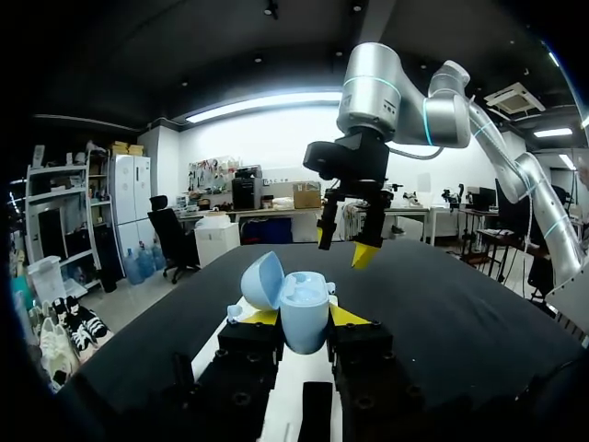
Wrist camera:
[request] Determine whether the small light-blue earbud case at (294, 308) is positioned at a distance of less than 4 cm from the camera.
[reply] No
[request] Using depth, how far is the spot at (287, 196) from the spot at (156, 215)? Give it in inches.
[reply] 76.2
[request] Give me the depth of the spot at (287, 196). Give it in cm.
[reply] 300.2
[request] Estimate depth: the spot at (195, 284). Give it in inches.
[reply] 14.3
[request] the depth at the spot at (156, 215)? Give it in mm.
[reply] 1719
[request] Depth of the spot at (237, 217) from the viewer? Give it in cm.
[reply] 271.3
